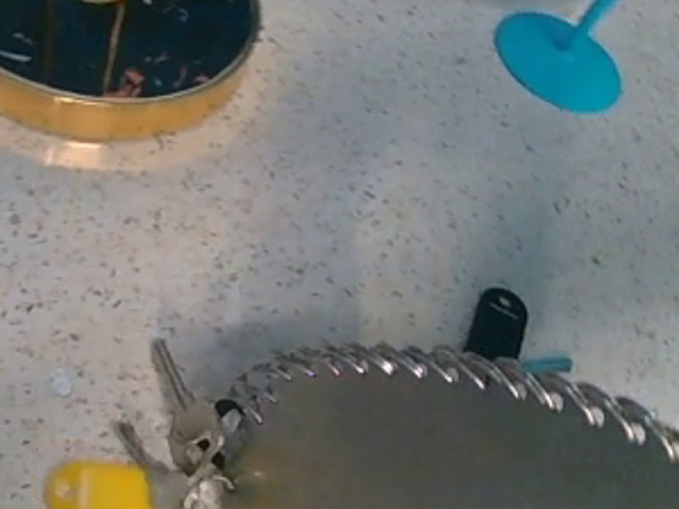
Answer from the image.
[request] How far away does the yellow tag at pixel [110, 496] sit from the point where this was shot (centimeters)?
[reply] 27.2 cm from the camera.
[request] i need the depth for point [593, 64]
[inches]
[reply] Somewhere near 20.3 in.
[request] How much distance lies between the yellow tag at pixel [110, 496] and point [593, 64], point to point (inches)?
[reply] 14.5 in
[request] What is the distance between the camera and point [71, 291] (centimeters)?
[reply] The depth is 31.3 cm.
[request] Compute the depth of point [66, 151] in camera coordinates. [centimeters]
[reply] 35.0 cm, roughly.
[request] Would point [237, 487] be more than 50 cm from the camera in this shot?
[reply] Nope.
